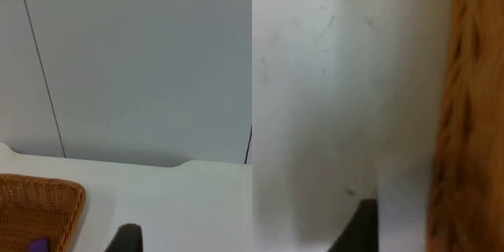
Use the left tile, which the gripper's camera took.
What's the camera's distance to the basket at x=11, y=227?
Approx. 746 mm
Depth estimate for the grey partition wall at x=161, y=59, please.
Approx. 690 mm
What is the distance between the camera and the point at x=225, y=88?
Approx. 702 mm
